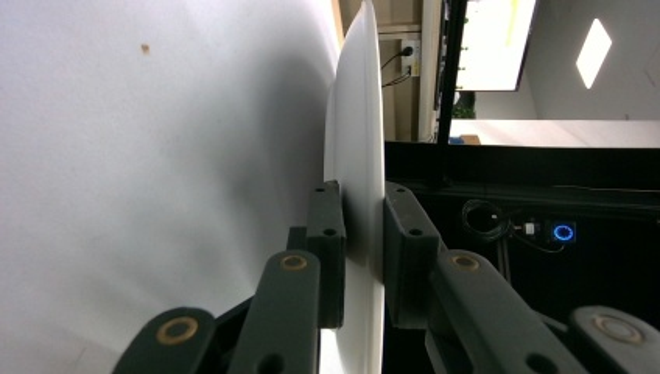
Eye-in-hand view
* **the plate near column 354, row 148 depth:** 10.9 cm
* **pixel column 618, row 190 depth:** 116.2 cm
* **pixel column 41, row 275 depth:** 6.6 cm
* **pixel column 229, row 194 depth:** 13.1 cm
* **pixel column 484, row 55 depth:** 150.0 cm
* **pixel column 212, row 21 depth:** 11.3 cm
